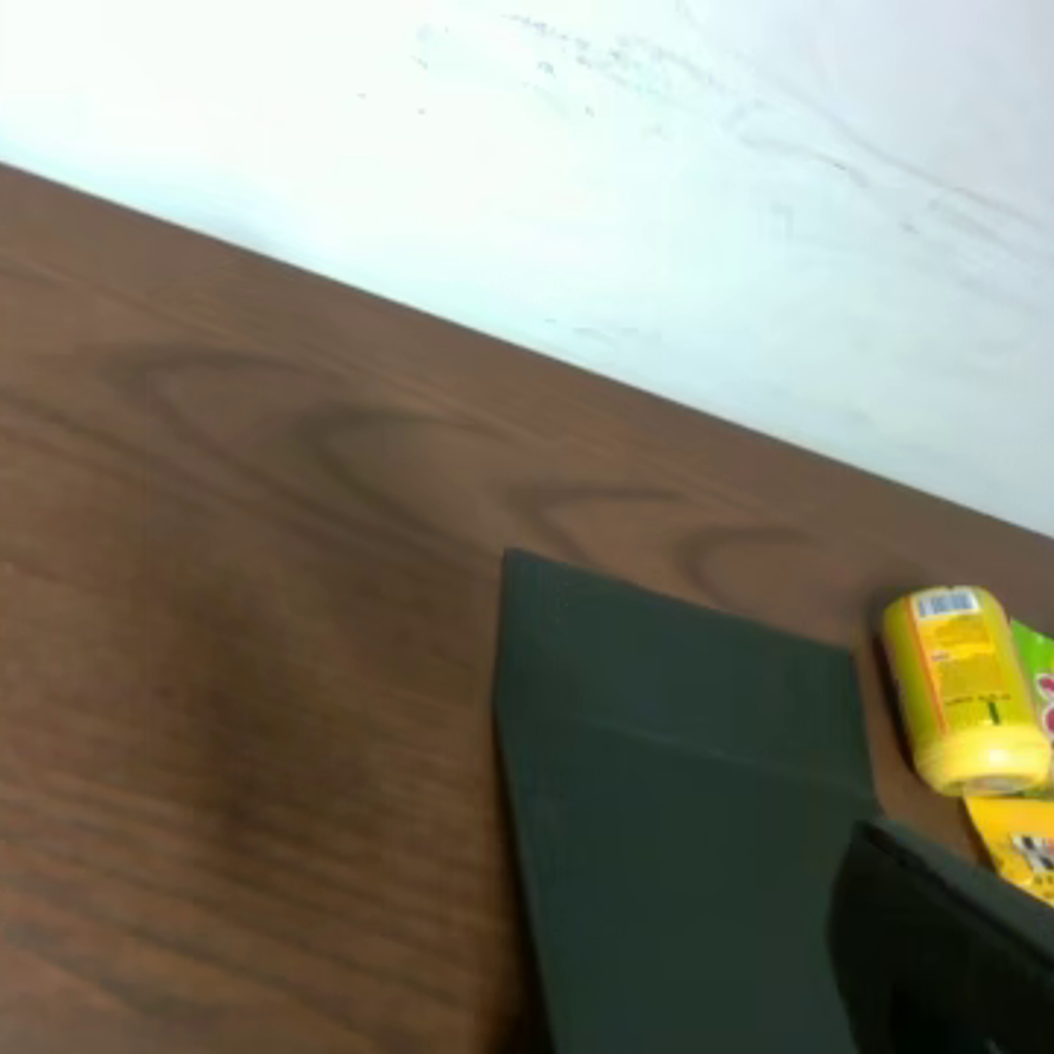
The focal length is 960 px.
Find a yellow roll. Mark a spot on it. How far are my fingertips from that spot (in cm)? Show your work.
Where the fingertips would meet: at (379, 864), depth ≈ 9.5 cm
Yellow roll: at (970, 715), depth ≈ 44.2 cm
Forward = object depth - fingertip depth = 44.2 - 9.5 = 34.7 cm
Right of the fingertips ≈ 27.4 cm
Down from the fingertips ≈ 5.4 cm
Total distance = √(forward² + right² + down²) = √(34.7² + 27.4² + 5.4²) = 44.5 cm
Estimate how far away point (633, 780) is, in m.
0.407
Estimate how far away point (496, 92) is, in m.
0.439
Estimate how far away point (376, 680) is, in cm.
39.8
